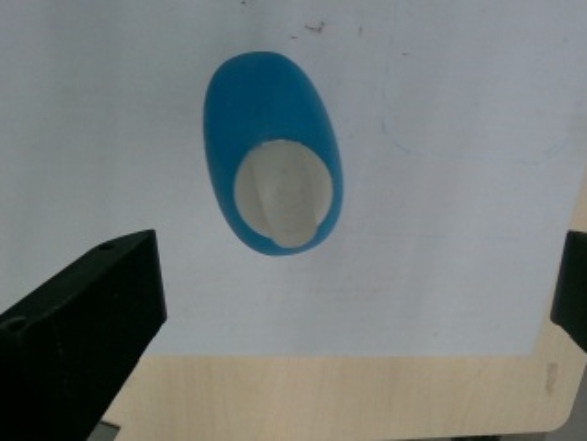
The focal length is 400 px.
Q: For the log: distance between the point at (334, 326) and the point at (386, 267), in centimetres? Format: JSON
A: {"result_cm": 7.2}
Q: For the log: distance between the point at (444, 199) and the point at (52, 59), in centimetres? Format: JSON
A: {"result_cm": 31.9}
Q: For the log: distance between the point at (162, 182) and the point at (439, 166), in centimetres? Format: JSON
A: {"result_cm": 22.7}
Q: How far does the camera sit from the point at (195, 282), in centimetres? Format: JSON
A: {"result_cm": 33.8}
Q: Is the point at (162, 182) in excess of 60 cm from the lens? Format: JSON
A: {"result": false}
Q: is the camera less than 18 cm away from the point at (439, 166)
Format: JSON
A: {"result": false}
